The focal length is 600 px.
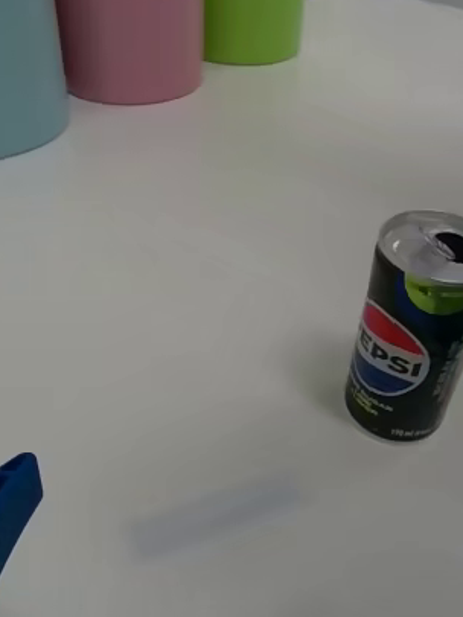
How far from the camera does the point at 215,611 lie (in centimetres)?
23.4

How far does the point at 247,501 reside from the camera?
0.881 feet

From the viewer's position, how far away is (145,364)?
33.0 cm

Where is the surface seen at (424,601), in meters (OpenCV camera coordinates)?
(0.077, 0.117, 0.236)

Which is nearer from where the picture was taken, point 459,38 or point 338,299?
point 338,299

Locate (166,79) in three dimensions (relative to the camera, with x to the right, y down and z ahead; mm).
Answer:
(-62, -222, 579)

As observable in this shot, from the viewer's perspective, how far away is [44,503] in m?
0.268

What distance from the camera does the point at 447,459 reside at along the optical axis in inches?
11.21

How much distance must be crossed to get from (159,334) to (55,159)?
231 millimetres

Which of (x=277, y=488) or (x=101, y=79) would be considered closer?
(x=277, y=488)

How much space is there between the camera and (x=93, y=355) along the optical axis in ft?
1.096

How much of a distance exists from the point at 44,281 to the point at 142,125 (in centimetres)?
23.0

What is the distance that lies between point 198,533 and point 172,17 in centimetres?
46.6

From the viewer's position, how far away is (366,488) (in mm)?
273

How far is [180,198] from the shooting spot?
0.457 meters

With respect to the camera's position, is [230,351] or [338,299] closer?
[230,351]

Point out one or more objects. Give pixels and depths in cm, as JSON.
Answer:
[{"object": "can", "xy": [421, 326], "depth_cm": 24.2}]

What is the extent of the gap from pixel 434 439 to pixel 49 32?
423 millimetres
